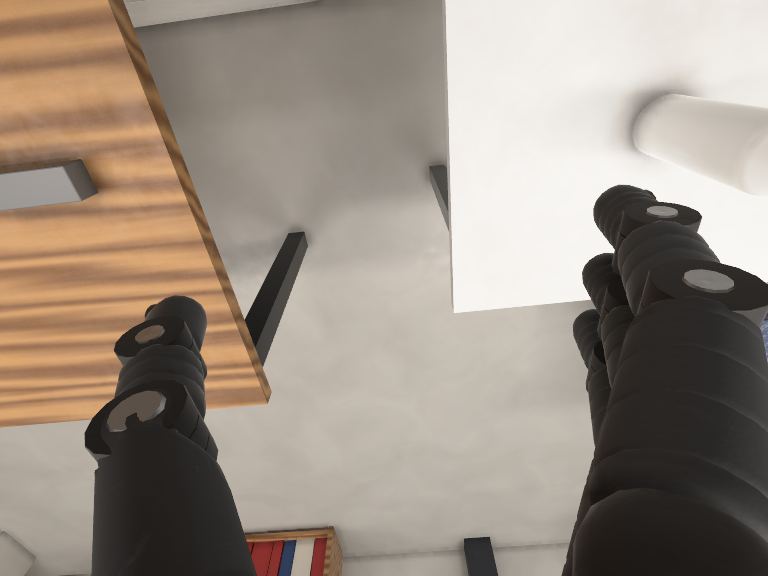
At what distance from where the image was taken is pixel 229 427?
6.465ft

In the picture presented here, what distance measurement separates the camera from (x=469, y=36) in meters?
0.495

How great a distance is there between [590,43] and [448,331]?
1.260m

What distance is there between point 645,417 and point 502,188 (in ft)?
1.957

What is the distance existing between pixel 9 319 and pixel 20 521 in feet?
8.996

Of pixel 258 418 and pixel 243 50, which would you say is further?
pixel 258 418

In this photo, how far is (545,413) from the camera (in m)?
1.931

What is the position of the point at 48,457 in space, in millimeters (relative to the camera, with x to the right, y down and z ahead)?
(-1814, 916, 2089)

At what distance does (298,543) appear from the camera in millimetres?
2457

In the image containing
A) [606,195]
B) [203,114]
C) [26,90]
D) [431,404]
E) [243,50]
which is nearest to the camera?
[606,195]

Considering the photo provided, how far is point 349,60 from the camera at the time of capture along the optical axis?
1128mm

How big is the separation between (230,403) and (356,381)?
3.369 ft

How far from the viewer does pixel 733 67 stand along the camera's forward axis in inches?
20.28

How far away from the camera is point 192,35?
109.4cm

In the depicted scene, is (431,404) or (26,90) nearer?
(26,90)

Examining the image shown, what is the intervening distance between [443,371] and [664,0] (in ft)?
4.912

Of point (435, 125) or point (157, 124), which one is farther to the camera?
point (435, 125)

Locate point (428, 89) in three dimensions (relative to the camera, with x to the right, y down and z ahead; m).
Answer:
(0.135, -0.601, 1.169)

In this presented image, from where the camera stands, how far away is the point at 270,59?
112.6 cm

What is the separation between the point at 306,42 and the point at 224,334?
880mm

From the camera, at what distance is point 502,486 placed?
2.258m

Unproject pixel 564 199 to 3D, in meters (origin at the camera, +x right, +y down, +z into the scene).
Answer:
(0.284, -0.139, 0.609)

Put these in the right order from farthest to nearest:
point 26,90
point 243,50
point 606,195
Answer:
point 243,50 → point 26,90 → point 606,195
